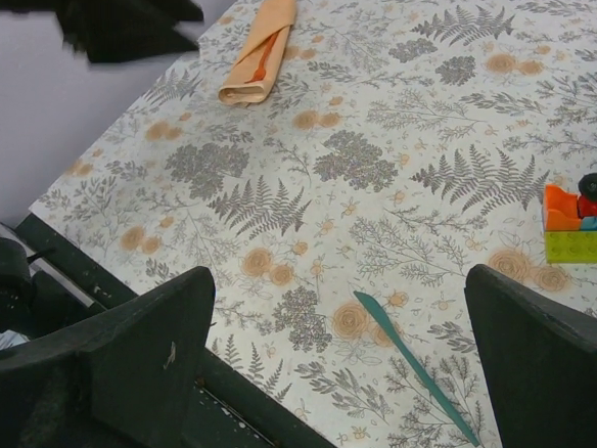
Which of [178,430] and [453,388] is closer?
[178,430]

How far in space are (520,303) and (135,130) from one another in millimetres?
805

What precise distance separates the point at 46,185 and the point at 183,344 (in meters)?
0.857

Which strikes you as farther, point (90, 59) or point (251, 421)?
point (251, 421)

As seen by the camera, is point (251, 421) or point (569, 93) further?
point (569, 93)

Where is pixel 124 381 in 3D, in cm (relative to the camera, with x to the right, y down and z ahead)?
(-3.5, 3.2, 9.3)

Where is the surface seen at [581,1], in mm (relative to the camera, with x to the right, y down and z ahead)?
(407, -321, 593)

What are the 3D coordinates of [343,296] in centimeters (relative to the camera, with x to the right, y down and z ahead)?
(5.1, 7.9, 48.6)

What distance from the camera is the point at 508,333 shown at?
107mm

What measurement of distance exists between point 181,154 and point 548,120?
534 mm

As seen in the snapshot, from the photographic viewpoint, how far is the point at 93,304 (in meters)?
0.621

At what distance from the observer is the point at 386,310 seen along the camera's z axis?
0.459 meters

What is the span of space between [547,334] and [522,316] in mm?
12

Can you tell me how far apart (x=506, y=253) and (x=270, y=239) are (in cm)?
28.0

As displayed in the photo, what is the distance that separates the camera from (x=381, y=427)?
0.401 metres

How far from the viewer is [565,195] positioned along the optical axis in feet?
1.368

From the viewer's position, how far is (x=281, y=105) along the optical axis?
2.306 ft

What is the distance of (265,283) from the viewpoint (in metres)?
0.533

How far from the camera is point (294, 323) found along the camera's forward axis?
0.491m

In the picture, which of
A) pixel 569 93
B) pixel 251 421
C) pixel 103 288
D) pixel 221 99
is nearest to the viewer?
pixel 251 421

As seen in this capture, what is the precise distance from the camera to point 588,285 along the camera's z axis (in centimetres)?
39.5

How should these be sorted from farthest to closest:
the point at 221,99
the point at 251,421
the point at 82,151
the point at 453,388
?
1. the point at 82,151
2. the point at 221,99
3. the point at 251,421
4. the point at 453,388

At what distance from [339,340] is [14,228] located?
67.6 cm
